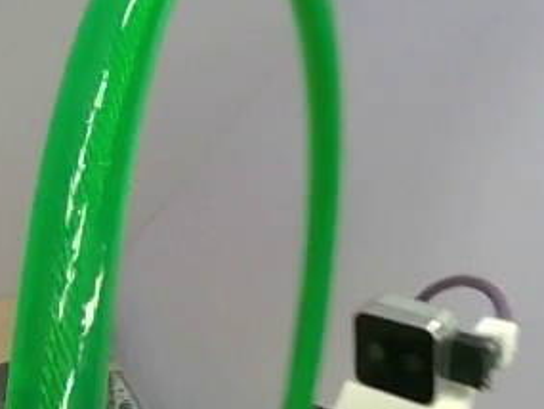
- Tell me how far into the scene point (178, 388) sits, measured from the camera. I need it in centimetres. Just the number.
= 100.8
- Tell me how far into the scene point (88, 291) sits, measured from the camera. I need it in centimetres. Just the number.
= 9.9
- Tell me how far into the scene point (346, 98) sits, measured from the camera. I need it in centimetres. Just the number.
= 91.1
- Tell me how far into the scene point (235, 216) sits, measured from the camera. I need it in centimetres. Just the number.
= 97.5
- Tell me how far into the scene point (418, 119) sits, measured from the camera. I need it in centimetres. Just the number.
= 87.4
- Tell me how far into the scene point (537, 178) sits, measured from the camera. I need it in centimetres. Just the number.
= 81.9
